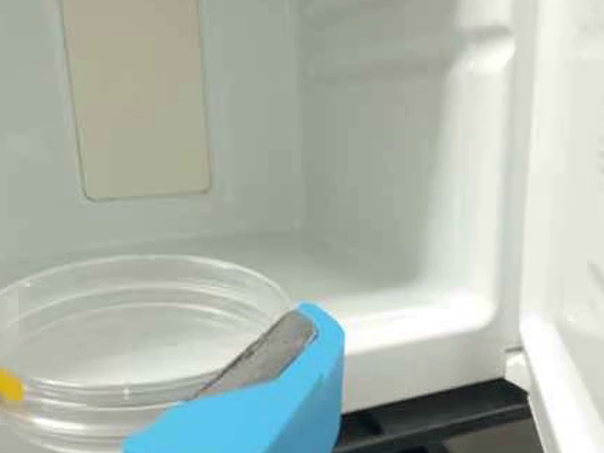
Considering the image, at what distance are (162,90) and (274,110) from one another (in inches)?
3.59

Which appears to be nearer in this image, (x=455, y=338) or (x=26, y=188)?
(x=455, y=338)

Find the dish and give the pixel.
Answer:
(135, 335)

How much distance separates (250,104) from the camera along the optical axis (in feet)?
1.746

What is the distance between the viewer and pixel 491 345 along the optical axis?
321 mm

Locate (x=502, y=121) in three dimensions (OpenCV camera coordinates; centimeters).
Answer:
(9.5, -5.0, 30.6)

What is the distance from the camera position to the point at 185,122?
520 mm

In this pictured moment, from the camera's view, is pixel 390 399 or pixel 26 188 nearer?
pixel 390 399

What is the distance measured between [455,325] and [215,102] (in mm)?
296

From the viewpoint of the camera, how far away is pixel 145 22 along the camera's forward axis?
0.497 m

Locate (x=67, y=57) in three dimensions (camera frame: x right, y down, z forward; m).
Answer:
(-0.172, -0.124, 0.485)

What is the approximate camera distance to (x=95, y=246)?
0.516 m

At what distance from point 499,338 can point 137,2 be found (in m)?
0.359

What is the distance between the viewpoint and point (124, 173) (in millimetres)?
514

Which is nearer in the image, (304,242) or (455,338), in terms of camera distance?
(455,338)

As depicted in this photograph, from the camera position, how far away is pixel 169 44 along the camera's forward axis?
0.505 meters

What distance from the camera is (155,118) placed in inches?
20.20

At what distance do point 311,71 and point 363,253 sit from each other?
158 mm
